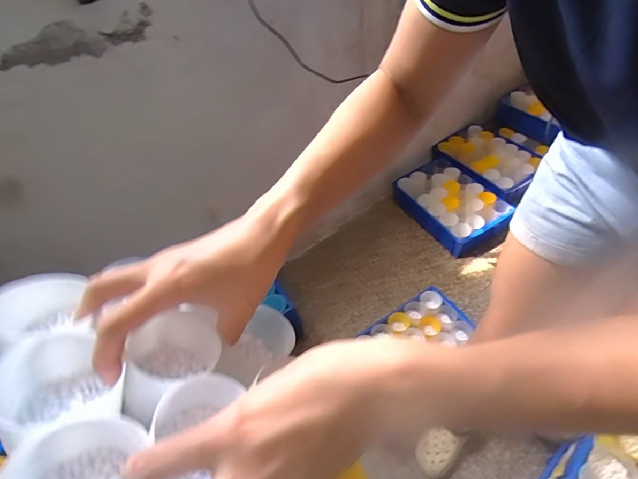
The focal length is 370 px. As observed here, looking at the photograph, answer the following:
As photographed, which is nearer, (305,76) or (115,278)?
(115,278)

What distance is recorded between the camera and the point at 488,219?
1.238 m

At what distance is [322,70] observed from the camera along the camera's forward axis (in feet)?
3.371

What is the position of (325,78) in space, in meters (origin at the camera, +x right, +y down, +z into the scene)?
(0.024, -0.456, 1.041)

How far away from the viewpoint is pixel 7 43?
0.631 meters

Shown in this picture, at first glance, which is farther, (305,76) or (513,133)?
(513,133)

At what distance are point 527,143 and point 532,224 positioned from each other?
3.650 ft

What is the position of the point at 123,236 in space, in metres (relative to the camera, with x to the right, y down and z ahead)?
(-0.531, -0.010, 1.062)

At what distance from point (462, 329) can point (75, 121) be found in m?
1.061

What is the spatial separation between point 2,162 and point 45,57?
23.6cm

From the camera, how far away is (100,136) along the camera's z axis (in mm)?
867

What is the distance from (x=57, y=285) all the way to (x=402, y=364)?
0.261 metres

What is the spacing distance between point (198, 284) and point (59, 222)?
86.9 cm

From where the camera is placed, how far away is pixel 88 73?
73.6 centimetres

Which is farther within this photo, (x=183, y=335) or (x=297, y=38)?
(x=297, y=38)

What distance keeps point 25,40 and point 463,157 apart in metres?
1.331

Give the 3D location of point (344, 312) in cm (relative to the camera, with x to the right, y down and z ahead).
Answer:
(9.1, 24.0, 120.3)

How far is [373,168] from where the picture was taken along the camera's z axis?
347mm

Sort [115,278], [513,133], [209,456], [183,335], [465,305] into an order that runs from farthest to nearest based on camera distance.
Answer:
[513,133]
[465,305]
[183,335]
[115,278]
[209,456]

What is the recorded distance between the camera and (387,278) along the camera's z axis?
1.266 metres

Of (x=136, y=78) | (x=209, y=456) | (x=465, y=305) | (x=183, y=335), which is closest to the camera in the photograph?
(x=209, y=456)

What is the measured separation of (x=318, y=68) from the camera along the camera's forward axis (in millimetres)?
1020

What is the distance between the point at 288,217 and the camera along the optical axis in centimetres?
27.5
